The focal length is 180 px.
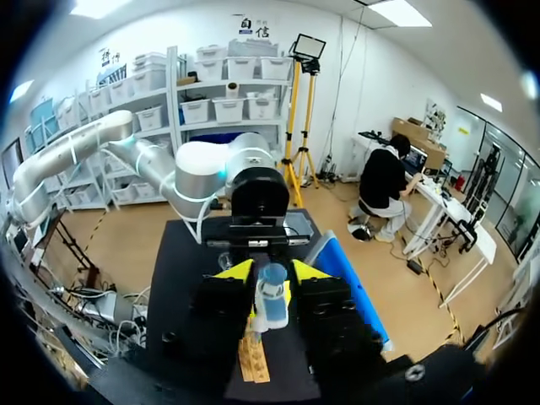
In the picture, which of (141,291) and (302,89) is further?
(302,89)

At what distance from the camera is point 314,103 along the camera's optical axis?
212.1cm

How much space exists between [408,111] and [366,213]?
8.554ft

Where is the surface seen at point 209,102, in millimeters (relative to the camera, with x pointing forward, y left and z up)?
(1518, 637, 943)

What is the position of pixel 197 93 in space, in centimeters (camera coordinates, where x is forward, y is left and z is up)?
(166.3, 87.0, 119.3)

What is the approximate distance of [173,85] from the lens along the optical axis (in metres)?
1.22

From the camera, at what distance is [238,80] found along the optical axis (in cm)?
136.9

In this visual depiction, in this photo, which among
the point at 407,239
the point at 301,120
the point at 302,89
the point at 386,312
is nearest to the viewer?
the point at 386,312

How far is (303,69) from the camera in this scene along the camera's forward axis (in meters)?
1.63

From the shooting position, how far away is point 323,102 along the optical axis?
6.993ft

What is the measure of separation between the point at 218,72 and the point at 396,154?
1.81m

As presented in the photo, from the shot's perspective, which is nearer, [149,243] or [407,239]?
[149,243]

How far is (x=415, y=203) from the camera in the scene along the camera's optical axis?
90.41 inches

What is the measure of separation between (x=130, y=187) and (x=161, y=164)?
1.98m

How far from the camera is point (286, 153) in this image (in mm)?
1838

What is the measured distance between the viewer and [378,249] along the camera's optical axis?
159.8cm

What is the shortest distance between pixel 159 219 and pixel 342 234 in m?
2.08

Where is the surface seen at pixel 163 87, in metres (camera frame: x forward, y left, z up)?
(1.343, 1.163, 1.157)

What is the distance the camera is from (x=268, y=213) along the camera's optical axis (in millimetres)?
214

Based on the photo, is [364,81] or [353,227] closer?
[353,227]

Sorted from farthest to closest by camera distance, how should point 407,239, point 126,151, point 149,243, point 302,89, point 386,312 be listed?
1. point 302,89
2. point 407,239
3. point 149,243
4. point 386,312
5. point 126,151

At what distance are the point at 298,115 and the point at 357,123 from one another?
3.381ft

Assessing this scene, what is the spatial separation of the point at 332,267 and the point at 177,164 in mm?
380
